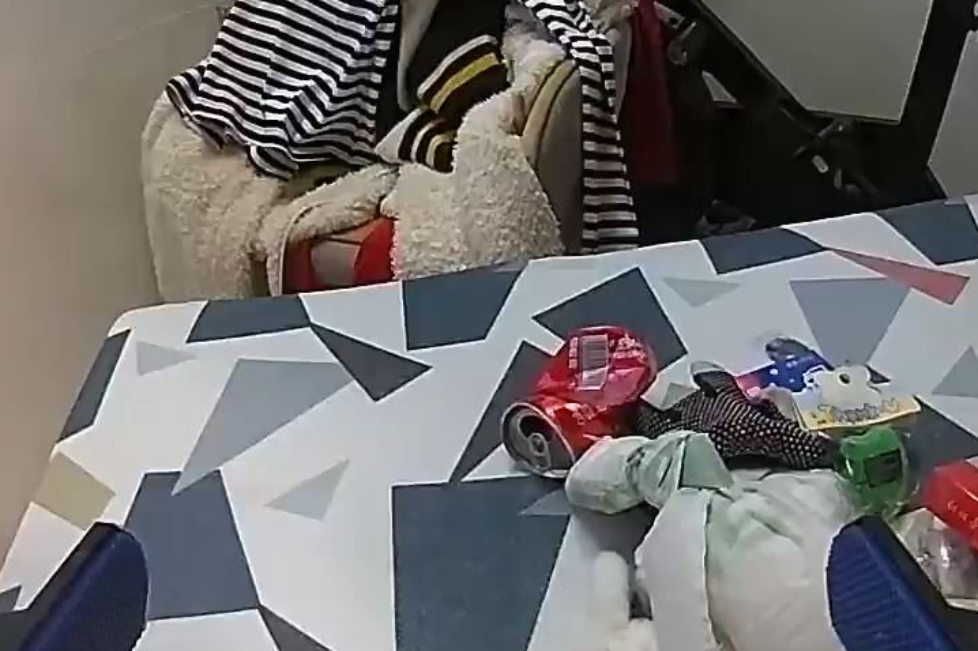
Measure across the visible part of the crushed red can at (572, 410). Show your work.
Physical span ≈ 10.9 cm
Opposite edges: (526, 468), (635, 335)
Span in pixels = √((635 - 526)² + (468 - 335)²) = 172 px
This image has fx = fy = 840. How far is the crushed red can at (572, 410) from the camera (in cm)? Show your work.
Distance from the camera = focal length · physical span / span in pixels = 840 · 10.9 / 172 = 53.2 cm
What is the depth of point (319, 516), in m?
0.500
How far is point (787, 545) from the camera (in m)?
0.316
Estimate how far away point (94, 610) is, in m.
0.093
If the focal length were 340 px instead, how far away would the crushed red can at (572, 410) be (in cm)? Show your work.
Distance from the camera = focal length · physical span / span in pixels = 340 · 10.9 / 172 = 21.5 cm
